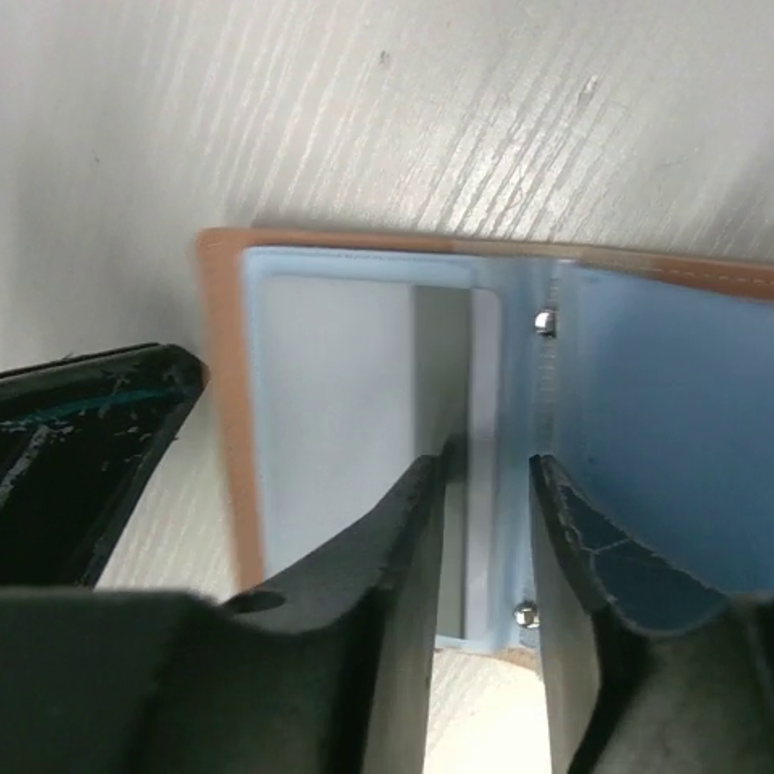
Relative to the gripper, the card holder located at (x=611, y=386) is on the right.
